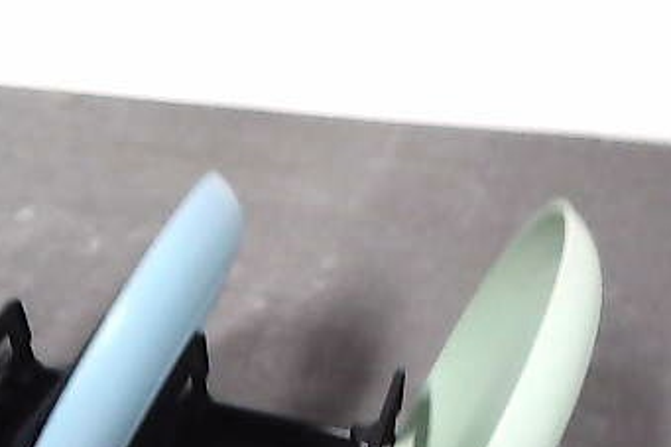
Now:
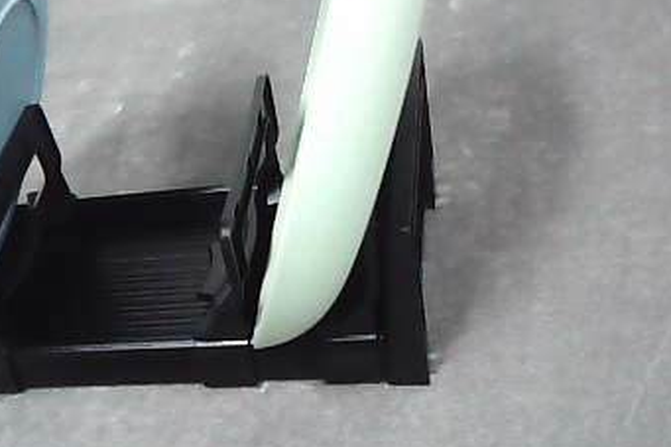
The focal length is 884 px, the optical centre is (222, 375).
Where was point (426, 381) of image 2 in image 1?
out of view
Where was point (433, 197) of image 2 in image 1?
out of view
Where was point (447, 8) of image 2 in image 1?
hidden
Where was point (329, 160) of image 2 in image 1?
out of view
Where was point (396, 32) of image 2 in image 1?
out of view
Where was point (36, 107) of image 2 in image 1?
[202, 333]
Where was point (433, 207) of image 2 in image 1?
out of view
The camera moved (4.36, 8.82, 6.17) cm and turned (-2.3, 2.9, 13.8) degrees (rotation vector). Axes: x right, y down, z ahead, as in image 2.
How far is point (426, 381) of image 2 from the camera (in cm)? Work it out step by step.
In image 1: out of view, so can't triangulate
Estimated depth ≈ 34.1 cm
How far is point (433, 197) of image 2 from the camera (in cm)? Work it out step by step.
In image 1: out of view, so can't triangulate
Estimated depth ≈ 41.1 cm
